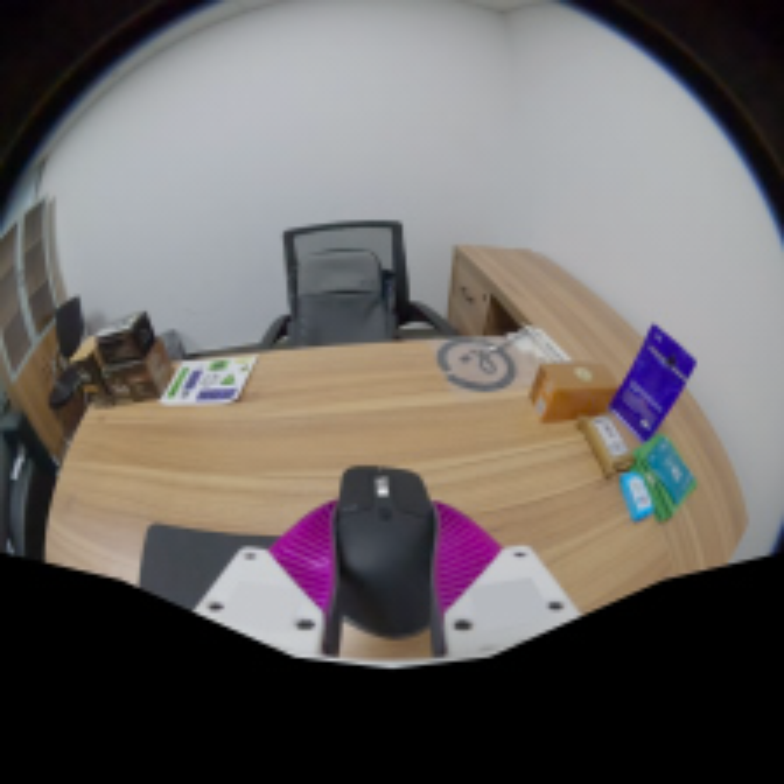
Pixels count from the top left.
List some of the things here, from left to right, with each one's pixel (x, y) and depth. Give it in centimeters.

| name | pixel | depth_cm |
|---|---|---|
| black mouse pad | [176, 565] | 27.0 |
| white printed paper | [197, 383] | 54.0 |
| black office chair | [383, 239] | 100.0 |
| wooden cabinet | [474, 309] | 112.8 |
| white printed paper | [530, 341] | 65.2 |
| brown cardboard box | [568, 390] | 43.0 |
| blue packet | [635, 491] | 33.7 |

